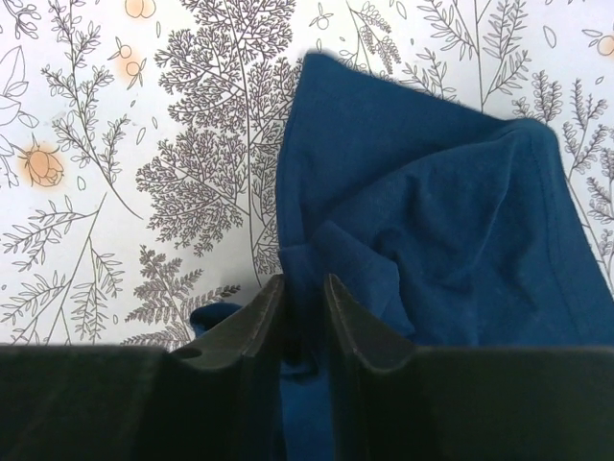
### Less than 42 cm from the camera: is that where the spot at pixel (254, 79) is?
yes

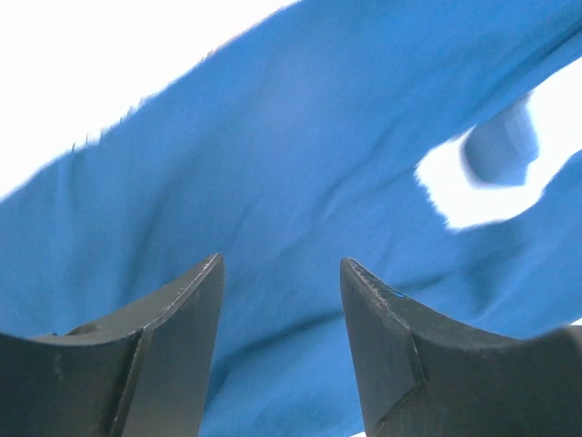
### Less than 9 cm from the camera: is that where the spot at pixel (516, 63) is?
no

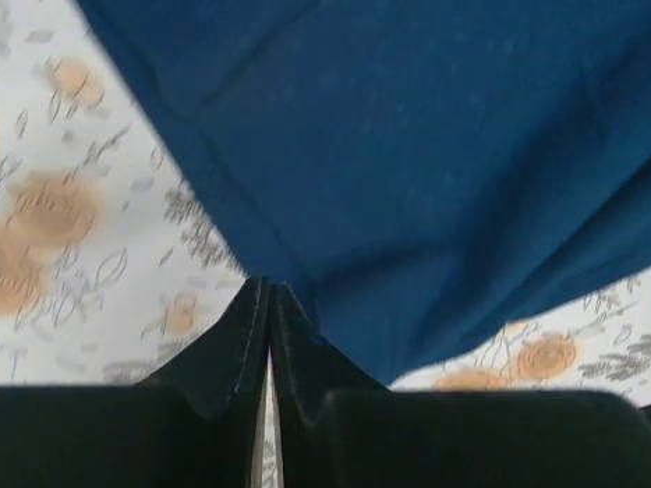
### Less than 7 cm from the camera: is that where the spot at pixel (305, 133) is?
no

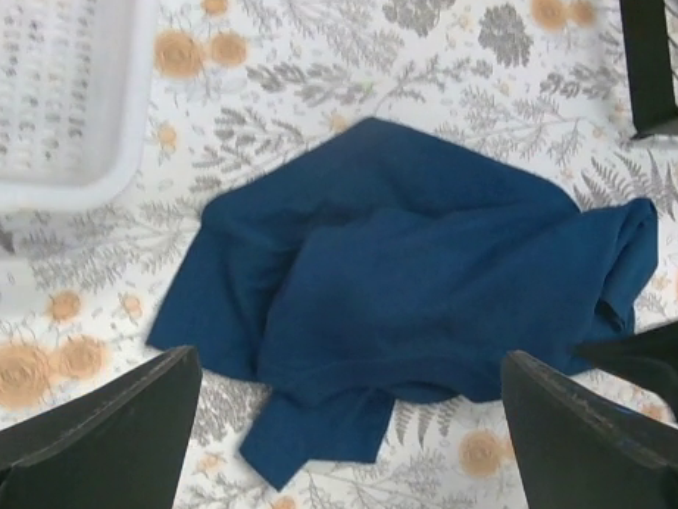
### Less than 7.1 cm from the camera: is that where the spot at pixel (556, 502) is?
no

